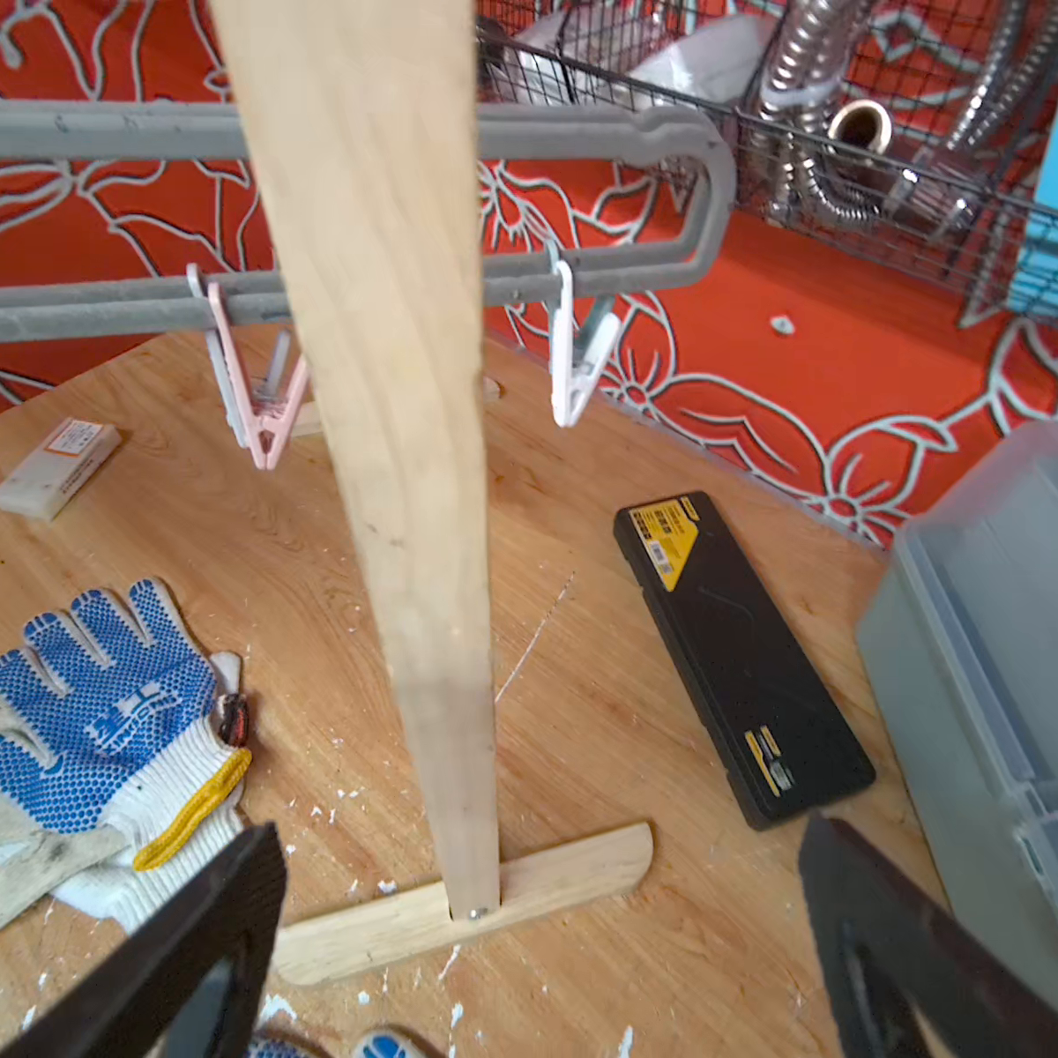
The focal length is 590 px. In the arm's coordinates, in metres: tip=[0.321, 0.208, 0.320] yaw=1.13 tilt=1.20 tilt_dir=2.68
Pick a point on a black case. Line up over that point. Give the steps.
Black case: at (793, 755)
Spot straight below the gripper: (510, 1018)
Offset right in the image ~ 0.180 m
Offset up in the image ~ 0.128 m
Image right, in the arm's axes = (cos(yaw), sin(yaw)) = (cos(1.13), sin(1.13)) = (0.427, 0.904)
Image up, in the arm's axes = (-sin(yaw), cos(yaw)) = (-0.904, 0.427)
Move = offset right * image right + offset up * image up = 0.180 * (0.427, 0.904) + 0.128 * (-0.904, 0.427) = (-0.039, 0.217) m
New position = tip + move = (0.321, 0.208) + (-0.039, 0.217) = (0.282, 0.425) m
Distance to move = sqrt((-0.039)**2 + 0.217**2) = 0.220 m
Lined up to begin with (within 0.02 m)? 0.220 >= 0.02, so no
